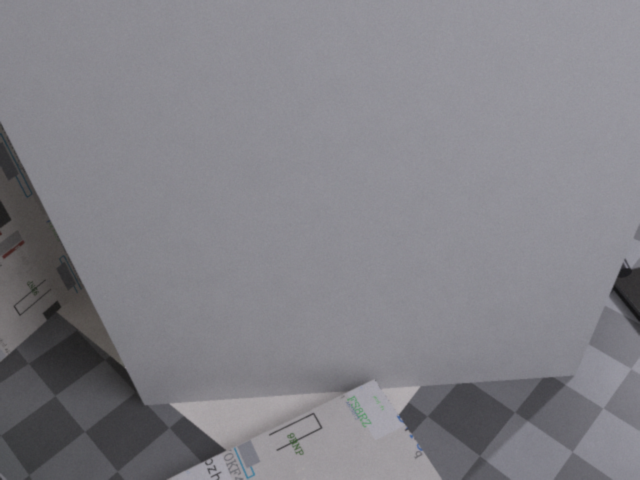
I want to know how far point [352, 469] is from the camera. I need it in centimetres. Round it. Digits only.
39

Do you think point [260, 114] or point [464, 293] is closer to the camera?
point [260, 114]

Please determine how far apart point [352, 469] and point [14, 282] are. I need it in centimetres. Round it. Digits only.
29

